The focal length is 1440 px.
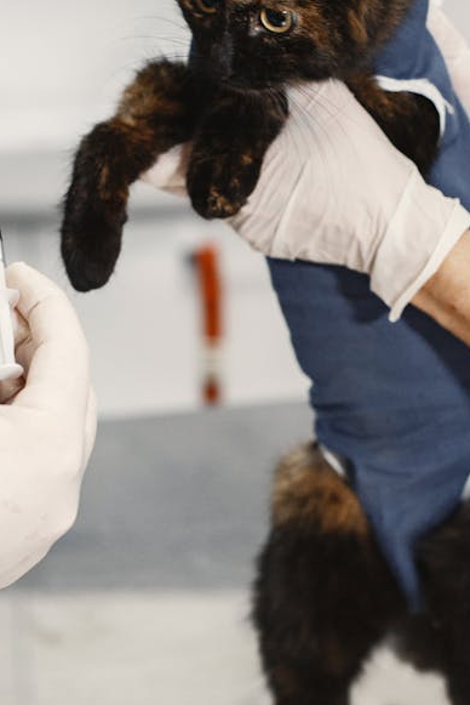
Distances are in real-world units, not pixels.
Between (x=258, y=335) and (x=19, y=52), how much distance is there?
978mm

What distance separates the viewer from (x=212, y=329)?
274 centimetres

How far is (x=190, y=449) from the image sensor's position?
1834mm

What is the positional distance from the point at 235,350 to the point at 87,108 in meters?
0.82

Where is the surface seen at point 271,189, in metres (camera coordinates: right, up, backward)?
(0.03, 0.11, -1.02)

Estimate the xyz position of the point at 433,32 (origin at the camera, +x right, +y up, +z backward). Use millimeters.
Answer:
(158, 254, -1140)

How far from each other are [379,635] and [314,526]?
95 millimetres

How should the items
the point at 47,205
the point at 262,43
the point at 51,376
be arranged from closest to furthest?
the point at 51,376
the point at 262,43
the point at 47,205

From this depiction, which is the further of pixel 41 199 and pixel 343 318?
pixel 41 199

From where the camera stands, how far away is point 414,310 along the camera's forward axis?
1.05 m

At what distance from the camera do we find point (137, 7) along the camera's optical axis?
3344 mm

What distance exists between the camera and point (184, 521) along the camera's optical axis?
161 centimetres

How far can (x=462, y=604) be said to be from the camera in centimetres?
102

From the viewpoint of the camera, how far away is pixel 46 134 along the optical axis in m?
3.09

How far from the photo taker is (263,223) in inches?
40.6

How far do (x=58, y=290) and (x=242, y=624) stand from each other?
53cm

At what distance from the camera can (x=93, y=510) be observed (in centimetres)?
165

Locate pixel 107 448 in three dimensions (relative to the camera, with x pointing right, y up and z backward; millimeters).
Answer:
(-163, -122, -1848)

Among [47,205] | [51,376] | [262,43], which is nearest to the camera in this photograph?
[51,376]

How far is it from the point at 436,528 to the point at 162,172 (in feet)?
1.08

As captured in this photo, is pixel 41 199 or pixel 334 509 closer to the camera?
pixel 334 509

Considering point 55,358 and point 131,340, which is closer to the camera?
point 55,358

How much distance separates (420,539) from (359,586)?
0.18 ft
